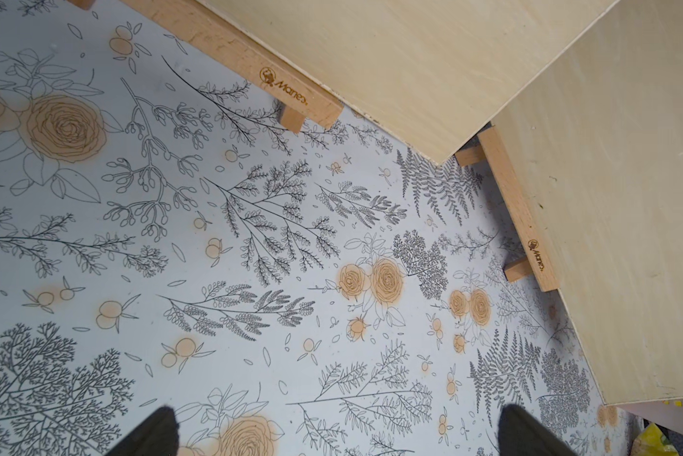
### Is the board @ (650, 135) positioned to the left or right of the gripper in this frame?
Right

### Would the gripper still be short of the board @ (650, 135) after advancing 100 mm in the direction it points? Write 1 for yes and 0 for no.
1

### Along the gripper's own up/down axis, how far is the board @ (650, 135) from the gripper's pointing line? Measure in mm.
Up 23 mm

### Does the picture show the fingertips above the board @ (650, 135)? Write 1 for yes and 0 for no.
0

